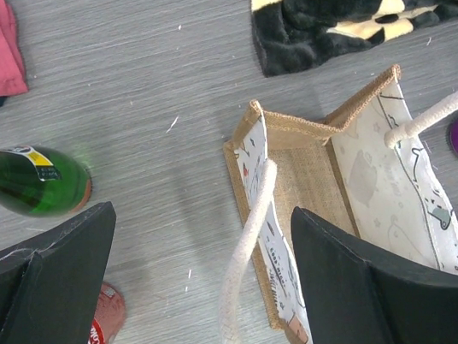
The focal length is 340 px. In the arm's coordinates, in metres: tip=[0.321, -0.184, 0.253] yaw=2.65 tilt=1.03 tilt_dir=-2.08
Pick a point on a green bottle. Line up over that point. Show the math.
Green bottle: pixel (37, 180)
Where the gripper would land: (198, 219)
Offset right in the image ≈ -0.130 m
Offset up in the image ≈ 0.027 m
Image right, in the arm's axes = (cos(yaw), sin(yaw)) = (cos(2.65), sin(2.65)) = (-0.882, 0.472)
Image up, in the arm's axes = (-sin(yaw), cos(yaw)) = (-0.472, -0.882)
Move = offset right * image right + offset up * image up = -0.130 * (-0.882, 0.472) + 0.027 * (-0.472, -0.882) = (0.102, -0.085) m
Goal = tip + move = (0.321, -0.184) + (0.102, -0.085) = (0.423, -0.269) m
Length of the move = sqrt(0.102^2 + (-0.085)^2) = 0.133 m
Lined up before moving (within 0.02 m)? 0.133 >= 0.02, so no
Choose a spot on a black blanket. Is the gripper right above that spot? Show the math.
Black blanket: pixel (315, 14)
Where the gripper would land: (198, 219)
Offset right in the image ≈ 0.134 m
Offset up in the image ≈ 0.236 m
Image right, in the arm's axes = (cos(yaw), sin(yaw)) = (cos(2.65), sin(2.65)) = (-0.882, 0.472)
Image up, in the arm's axes = (-sin(yaw), cos(yaw)) = (-0.472, -0.882)
Move = offset right * image right + offset up * image up = 0.134 * (-0.882, 0.472) + 0.236 * (-0.472, -0.882) = (-0.230, -0.145) m
Goal = tip + move = (0.321, -0.184) + (-0.230, -0.145) = (0.091, -0.329) m
Length of the move = sqrt((-0.230)^2 + (-0.145)^2) = 0.272 m
Lined up (within 0.02 m)? 0.272 >= 0.02, so no
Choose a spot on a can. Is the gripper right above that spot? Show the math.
Can: pixel (108, 319)
Where the gripper would land: (198, 219)
Offset right in the image ≈ -0.081 m
Offset up in the image ≈ -0.094 m
Image right, in the arm's axes = (cos(yaw), sin(yaw)) = (cos(2.65), sin(2.65)) = (-0.882, 0.472)
Image up, in the arm's axes = (-sin(yaw), cos(yaw)) = (-0.472, -0.882)
Move = offset right * image right + offset up * image up = -0.081 * (-0.882, 0.472) + (-0.094) * (-0.472, -0.882) = (0.116, 0.045) m
Goal = tip + move = (0.321, -0.184) + (0.116, 0.045) = (0.437, -0.139) m
Length of the move = sqrt(0.116^2 + 0.045^2) = 0.124 m
Lined up (within 0.02 m)? 0.124 >= 0.02, so no
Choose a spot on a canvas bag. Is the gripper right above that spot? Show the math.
Canvas bag: pixel (355, 168)
Where the gripper would land: (198, 219)
Offset right in the image ≈ 0.160 m
Offset up in the image ≈ 0.051 m
Image right, in the arm's axes = (cos(yaw), sin(yaw)) = (cos(2.65), sin(2.65)) = (-0.882, 0.472)
Image up, in the arm's axes = (-sin(yaw), cos(yaw)) = (-0.472, -0.882)
Move = offset right * image right + offset up * image up = 0.160 * (-0.882, 0.472) + 0.051 * (-0.472, -0.882) = (-0.165, 0.031) m
Goal = tip + move = (0.321, -0.184) + (-0.165, 0.031) = (0.156, -0.153) m
Length of the move = sqrt((-0.165)^2 + 0.031^2) = 0.168 m
Lined up (within 0.02 m)? 0.168 >= 0.02, so no
